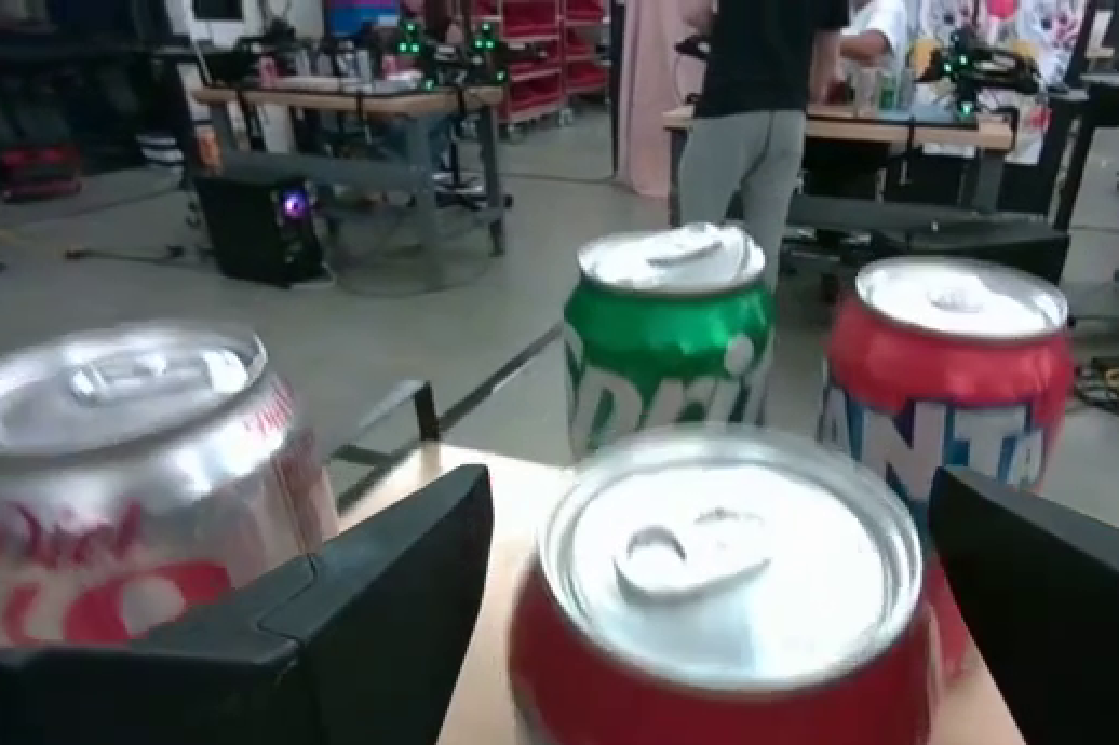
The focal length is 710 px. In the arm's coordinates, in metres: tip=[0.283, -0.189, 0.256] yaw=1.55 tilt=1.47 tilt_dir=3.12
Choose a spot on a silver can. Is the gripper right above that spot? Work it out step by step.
Silver can: pixel (156, 489)
Where the gripper would land: (732, 501)
Offset right in the picture ~ -0.101 m
Offset up in the picture ~ 0.013 m
Picture right, in the arm's axes = (cos(yaw), sin(yaw)) = (cos(1.55), sin(1.55)) = (0.021, 1.000)
Picture up, in the arm's axes = (-sin(yaw), cos(yaw)) = (-1.000, 0.021)
Move = offset right * picture right + offset up * picture up = -0.101 * (0.021, 1.000) + 0.013 * (-1.000, 0.021) = (-0.015, -0.101) m
Target = tip + move = (0.283, -0.189) + (-0.015, -0.101) = (0.268, -0.290) m
Length of the move = sqrt((-0.015)**2 + (-0.101)**2) = 0.102 m
Lined up (within 0.02 m)? 0.102 >= 0.02, so no
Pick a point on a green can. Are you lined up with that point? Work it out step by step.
Green can: pixel (670, 305)
Where the gripper would land: (732, 501)
Offset right in the picture ~ -0.009 m
Offset up in the picture ~ 0.092 m
Picture right, in the arm's axes = (cos(yaw), sin(yaw)) = (cos(1.55), sin(1.55)) = (0.021, 1.000)
Picture up, in the arm's axes = (-sin(yaw), cos(yaw)) = (-1.000, 0.021)
Move = offset right * picture right + offset up * picture up = -0.009 * (0.021, 1.000) + 0.092 * (-1.000, 0.021) = (-0.092, -0.007) m
Target = tip + move = (0.283, -0.189) + (-0.092, -0.007) = (0.191, -0.196) m
Length of the move = sqrt((-0.092)**2 + (-0.007)**2) = 0.092 m
Lined up (within 0.02 m)? 0.092 >= 0.02, so no
